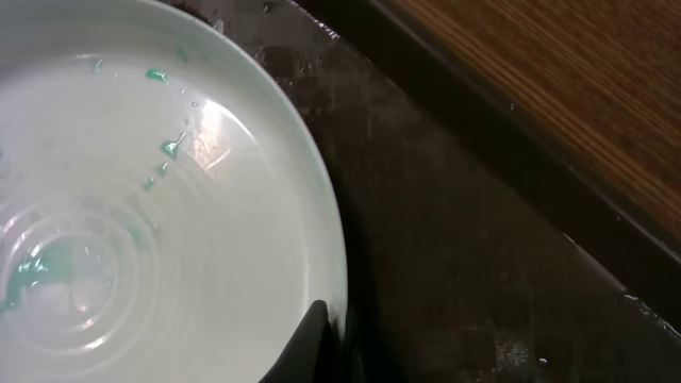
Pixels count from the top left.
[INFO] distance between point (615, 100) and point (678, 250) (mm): 54
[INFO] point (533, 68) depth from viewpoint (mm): 125
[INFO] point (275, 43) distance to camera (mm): 128
